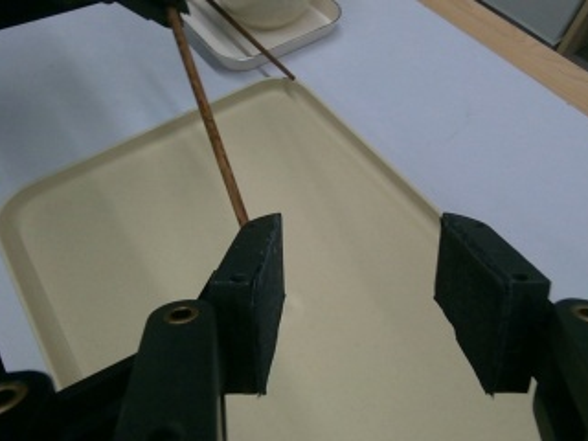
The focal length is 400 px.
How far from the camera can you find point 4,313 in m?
0.271

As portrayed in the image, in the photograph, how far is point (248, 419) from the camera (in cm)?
23.5

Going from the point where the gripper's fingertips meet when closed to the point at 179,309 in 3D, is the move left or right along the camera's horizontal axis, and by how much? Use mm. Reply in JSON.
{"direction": "left", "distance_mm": 38}

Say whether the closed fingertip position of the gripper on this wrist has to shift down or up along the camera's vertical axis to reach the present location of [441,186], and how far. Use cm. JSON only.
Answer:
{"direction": "up", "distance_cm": 3.5}

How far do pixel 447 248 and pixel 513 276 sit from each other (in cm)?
2.2

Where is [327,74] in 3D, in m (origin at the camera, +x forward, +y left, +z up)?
(0.395, -0.035, 0.145)

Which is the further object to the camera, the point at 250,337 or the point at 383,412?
the point at 383,412

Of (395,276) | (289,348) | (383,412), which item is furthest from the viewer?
(395,276)

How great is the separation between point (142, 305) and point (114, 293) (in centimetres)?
2.2

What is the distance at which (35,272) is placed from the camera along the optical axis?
0.933 feet

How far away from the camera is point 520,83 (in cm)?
38.8

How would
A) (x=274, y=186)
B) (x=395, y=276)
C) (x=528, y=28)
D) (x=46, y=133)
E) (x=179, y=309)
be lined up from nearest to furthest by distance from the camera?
(x=179, y=309), (x=395, y=276), (x=274, y=186), (x=46, y=133), (x=528, y=28)

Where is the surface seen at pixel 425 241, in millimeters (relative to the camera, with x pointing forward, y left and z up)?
(292, -99, -16)

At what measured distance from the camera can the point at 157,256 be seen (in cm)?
29.1

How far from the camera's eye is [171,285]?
0.279m

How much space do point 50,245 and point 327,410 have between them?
0.222 m

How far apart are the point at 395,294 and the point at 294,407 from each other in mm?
98

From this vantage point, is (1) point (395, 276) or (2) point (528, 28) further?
(2) point (528, 28)

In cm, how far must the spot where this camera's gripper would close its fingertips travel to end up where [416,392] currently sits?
17.2

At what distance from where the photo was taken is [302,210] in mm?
309

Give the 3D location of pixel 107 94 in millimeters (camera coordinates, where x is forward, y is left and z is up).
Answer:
(380, 170, 116)

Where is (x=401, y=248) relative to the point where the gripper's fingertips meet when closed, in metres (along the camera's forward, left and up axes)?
(0.179, -0.061, -0.015)

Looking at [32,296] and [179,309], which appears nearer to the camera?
[179,309]

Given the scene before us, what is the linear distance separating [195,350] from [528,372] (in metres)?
0.060

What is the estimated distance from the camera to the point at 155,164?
33.3cm

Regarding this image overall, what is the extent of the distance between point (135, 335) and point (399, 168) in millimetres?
234

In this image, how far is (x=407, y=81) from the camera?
390 millimetres
